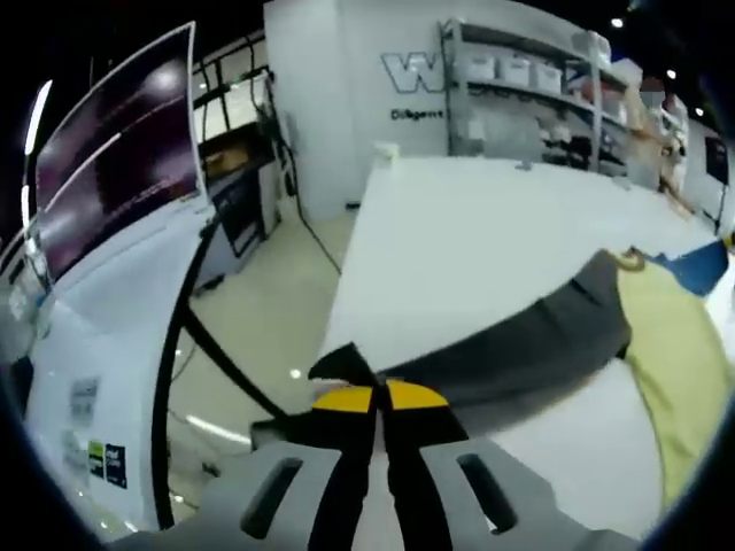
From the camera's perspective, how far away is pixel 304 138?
202.8 centimetres

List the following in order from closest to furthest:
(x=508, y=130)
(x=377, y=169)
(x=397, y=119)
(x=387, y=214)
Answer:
(x=387, y=214)
(x=377, y=169)
(x=508, y=130)
(x=397, y=119)

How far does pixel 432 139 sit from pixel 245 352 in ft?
8.216

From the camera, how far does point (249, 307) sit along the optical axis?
4.970 ft

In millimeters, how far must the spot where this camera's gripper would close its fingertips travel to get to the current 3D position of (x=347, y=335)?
113

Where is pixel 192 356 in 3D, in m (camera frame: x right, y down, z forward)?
(-1.142, 0.509, 1.173)

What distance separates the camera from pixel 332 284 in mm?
1644

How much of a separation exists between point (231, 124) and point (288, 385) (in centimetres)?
327.4

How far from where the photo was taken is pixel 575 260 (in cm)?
27.7

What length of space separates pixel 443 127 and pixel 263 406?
8.729ft

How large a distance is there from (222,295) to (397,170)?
5.376 feet

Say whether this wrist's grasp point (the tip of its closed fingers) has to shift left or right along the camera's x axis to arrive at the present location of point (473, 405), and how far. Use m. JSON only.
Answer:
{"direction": "right", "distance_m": 0.080}

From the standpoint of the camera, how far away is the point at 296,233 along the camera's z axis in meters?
2.289

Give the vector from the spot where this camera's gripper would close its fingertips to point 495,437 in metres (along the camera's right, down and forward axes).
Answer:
(0.093, 0.069, 0.010)

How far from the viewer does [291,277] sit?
1.736m

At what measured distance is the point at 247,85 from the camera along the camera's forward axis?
6.961 ft

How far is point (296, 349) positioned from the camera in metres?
1.225

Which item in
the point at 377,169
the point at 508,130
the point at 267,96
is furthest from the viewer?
the point at 267,96

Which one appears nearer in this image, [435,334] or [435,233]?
[435,334]

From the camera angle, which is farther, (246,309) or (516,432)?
(246,309)

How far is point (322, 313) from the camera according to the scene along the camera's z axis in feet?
4.678

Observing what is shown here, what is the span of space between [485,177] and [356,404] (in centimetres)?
69.5

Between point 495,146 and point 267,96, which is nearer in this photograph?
point 495,146

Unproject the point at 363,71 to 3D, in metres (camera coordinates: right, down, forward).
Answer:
(-0.097, -2.021, 1.798)

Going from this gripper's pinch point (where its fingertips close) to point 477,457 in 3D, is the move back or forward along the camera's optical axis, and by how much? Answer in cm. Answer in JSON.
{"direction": "back", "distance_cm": 7.5}

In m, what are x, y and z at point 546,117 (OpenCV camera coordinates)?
(1.975, -1.808, 1.819)

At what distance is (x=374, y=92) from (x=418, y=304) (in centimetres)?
251.1
